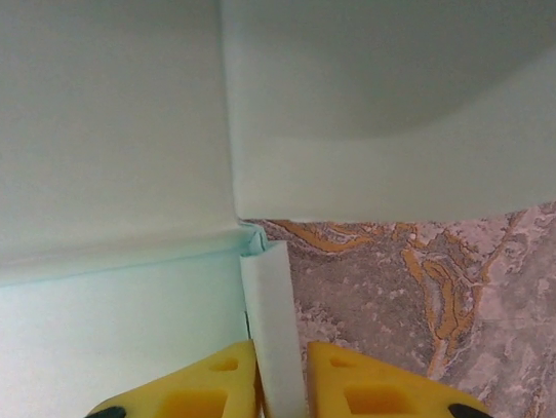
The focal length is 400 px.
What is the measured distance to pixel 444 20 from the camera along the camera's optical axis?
109mm

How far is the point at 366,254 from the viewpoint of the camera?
0.109 metres

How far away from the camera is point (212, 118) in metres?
0.104

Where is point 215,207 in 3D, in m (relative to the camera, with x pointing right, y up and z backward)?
(-0.016, 0.000, -0.103)

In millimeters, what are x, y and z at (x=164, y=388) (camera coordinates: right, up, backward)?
(-20, -32, -71)

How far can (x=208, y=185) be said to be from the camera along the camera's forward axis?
0.103 metres

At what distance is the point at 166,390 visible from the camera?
70mm

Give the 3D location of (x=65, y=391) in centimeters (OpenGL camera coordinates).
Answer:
(-5.2, -4.5, -9.8)

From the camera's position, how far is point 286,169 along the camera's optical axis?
10.5cm

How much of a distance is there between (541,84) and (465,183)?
0.117ft

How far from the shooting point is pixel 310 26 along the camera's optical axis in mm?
107

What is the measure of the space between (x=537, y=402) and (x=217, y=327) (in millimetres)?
93

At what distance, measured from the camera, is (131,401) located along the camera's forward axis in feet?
0.218

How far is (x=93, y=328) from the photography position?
9.9 centimetres

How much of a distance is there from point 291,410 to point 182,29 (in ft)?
0.307

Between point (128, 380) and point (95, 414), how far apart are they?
0.126 feet

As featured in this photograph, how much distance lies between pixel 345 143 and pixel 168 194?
48mm

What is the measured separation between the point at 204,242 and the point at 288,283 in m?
0.035
